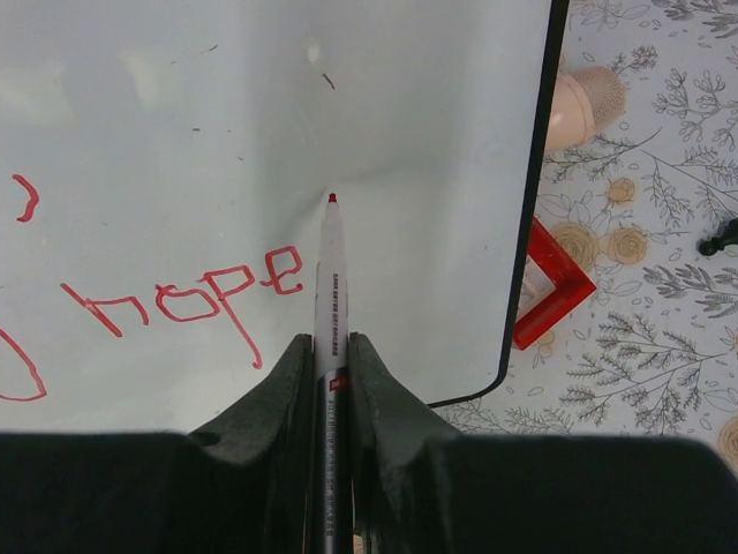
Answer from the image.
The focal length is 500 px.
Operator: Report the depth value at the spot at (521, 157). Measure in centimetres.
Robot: 20.9
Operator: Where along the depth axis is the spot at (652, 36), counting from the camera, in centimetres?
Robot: 37.7
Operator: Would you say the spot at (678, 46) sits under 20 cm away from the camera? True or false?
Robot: false
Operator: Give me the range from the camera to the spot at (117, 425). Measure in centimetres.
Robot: 29.1
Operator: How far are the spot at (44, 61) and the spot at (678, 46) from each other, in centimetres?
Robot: 41.0
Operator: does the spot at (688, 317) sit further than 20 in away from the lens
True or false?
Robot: false
